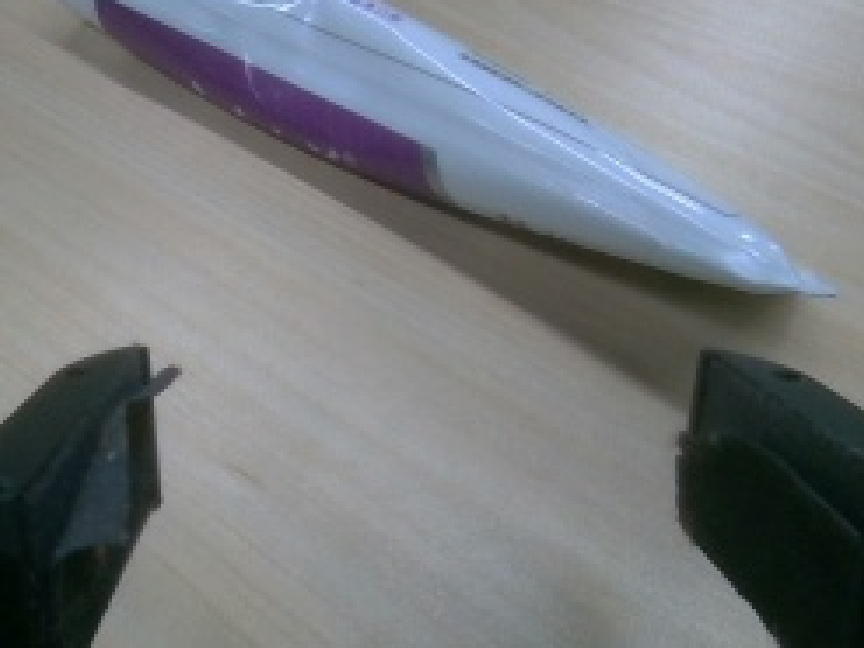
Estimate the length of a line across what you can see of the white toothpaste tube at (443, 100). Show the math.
Real size ≈ 3.1 cm
Endpoints: (402, 190), (467, 50)
Size in pixels = √((467 - 402)² + (190 - 50)²) = 154 px
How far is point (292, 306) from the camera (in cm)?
16.4
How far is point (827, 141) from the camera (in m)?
0.183
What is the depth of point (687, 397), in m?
0.149
